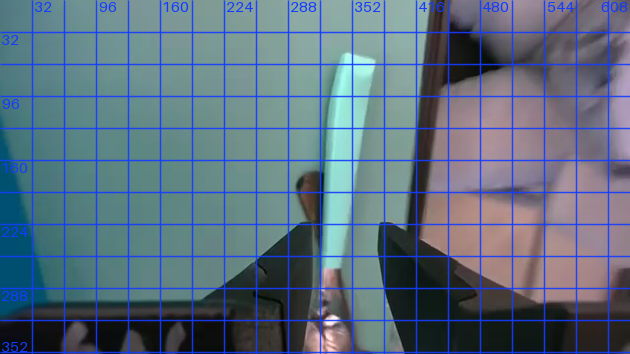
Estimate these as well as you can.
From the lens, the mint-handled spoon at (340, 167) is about 167 mm away.
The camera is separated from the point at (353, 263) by 190 mm.
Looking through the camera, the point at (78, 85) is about 121 mm away.
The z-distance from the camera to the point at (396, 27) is 181 mm.
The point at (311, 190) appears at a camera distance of 170 mm.
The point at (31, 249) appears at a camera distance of 122 mm.
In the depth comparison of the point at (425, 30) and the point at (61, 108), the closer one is the point at (61, 108).
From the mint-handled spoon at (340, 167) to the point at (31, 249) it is 134 mm.
